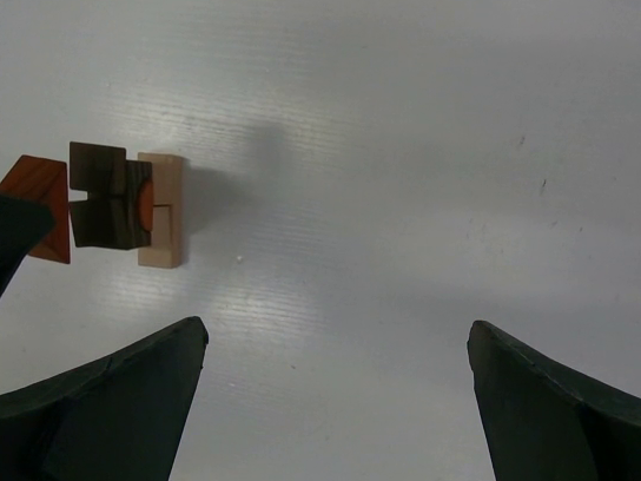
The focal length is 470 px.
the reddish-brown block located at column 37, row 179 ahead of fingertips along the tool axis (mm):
111
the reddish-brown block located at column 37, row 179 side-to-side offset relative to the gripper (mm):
left 163
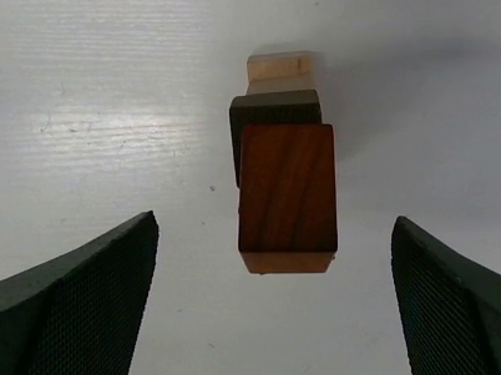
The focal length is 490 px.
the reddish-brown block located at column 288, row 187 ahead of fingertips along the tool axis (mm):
10
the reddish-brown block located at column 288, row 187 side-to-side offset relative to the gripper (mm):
right 5
